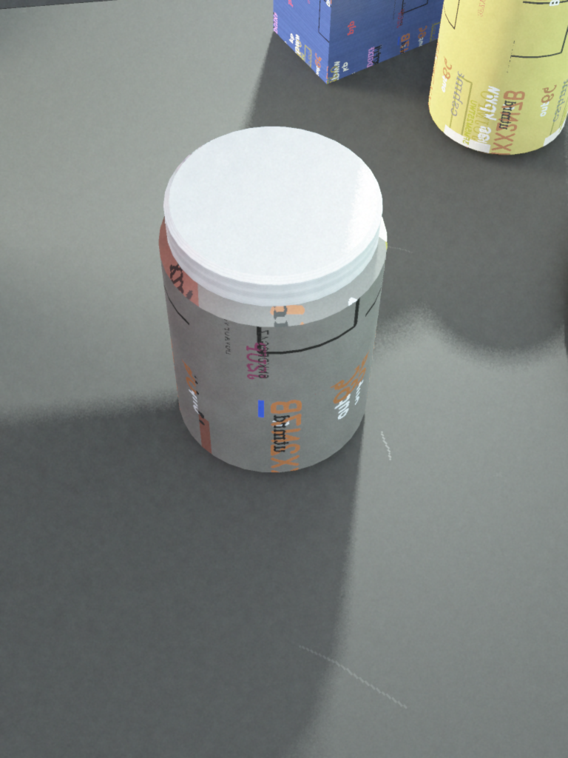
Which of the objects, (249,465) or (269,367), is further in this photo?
(249,465)

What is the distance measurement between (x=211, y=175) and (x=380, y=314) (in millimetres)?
146

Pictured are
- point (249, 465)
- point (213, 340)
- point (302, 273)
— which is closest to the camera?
point (302, 273)

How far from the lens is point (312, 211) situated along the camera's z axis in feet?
1.162

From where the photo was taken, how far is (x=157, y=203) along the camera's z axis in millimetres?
525

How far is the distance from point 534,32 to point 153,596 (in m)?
0.302

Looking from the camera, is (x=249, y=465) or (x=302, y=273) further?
(x=249, y=465)

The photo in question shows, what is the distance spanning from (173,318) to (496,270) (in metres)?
0.188

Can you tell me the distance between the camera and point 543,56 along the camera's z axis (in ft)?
1.610

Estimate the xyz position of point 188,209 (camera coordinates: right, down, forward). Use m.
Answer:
(-0.032, -0.057, 0.354)

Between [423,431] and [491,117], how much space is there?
0.175 m

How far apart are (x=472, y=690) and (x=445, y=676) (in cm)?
1.1

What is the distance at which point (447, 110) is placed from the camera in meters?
0.536

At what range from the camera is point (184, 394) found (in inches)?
16.51

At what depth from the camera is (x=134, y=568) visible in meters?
0.410

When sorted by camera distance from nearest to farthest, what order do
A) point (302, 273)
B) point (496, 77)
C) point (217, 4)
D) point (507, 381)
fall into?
point (302, 273) < point (507, 381) < point (496, 77) < point (217, 4)

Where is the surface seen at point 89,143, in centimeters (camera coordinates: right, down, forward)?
(-10.2, -12.3, 55.0)

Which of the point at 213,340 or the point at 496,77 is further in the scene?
the point at 496,77

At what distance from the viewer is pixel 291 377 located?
0.376m

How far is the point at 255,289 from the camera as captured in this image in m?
0.340

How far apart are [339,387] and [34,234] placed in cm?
19.9

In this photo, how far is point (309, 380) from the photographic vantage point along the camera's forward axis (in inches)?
14.97

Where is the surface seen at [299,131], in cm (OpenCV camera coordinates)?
(0.5, -8.9, 37.7)
